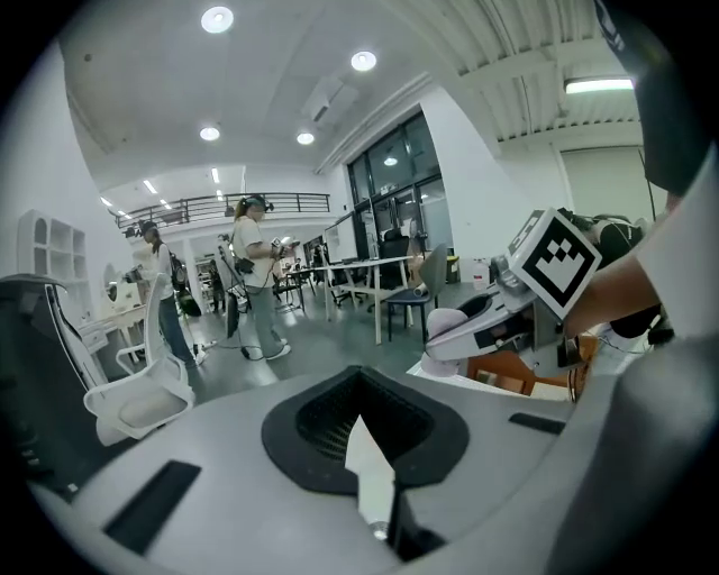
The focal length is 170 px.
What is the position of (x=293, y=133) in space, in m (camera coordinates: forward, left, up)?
(4.122, 2.013, 4.804)

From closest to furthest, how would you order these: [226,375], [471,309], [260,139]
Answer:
[471,309]
[226,375]
[260,139]

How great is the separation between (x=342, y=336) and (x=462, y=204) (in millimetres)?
3347

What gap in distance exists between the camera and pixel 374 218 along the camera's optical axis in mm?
5001

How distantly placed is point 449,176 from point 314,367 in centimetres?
403.4

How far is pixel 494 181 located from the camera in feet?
7.554

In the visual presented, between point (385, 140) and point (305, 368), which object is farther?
point (385, 140)

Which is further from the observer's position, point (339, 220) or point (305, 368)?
point (339, 220)

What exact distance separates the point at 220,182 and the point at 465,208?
7.787 metres

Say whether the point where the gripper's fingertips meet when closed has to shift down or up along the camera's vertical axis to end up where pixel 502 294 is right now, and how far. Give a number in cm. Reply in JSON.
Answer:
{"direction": "up", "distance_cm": 4.2}

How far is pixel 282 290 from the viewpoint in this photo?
3.029 metres

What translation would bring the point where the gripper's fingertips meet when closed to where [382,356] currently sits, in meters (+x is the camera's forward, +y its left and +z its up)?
(1.171, -0.195, -0.531)

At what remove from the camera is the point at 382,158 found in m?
4.371

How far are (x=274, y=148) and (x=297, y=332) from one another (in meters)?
6.005

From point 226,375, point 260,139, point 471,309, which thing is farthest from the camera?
point 260,139

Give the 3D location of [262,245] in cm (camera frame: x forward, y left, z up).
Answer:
(124.2, 76.3, 31.0)

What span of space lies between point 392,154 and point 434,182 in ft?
5.260

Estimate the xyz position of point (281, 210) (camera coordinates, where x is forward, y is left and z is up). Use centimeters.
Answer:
(519.5, 256.5, 248.7)

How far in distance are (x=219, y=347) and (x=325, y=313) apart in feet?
5.107

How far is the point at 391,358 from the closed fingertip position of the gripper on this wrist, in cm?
126.8

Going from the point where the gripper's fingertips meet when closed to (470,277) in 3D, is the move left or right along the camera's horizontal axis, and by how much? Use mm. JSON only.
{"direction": "right", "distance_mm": 2264}

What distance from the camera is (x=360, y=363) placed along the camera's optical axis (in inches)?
48.70

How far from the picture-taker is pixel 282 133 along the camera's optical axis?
13.048ft

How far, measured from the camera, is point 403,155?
384.3cm

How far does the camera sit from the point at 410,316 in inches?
66.76

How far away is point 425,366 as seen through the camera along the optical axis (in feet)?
0.662

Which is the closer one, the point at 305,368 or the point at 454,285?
the point at 305,368
